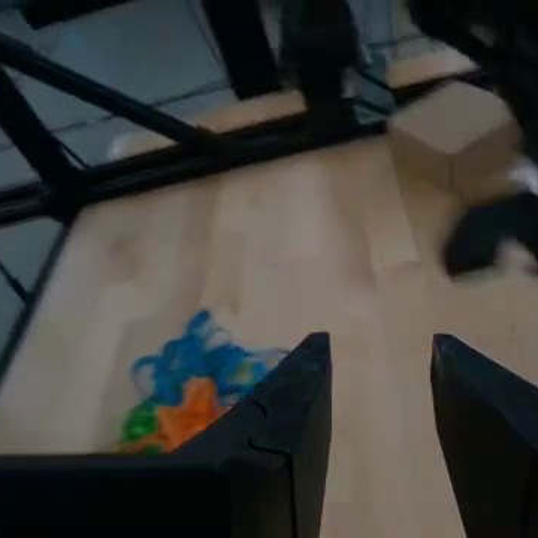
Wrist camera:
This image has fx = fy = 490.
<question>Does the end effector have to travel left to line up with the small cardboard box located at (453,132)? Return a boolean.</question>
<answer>false</answer>
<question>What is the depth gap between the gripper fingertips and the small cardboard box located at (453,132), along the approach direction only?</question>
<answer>41.0 centimeters</answer>
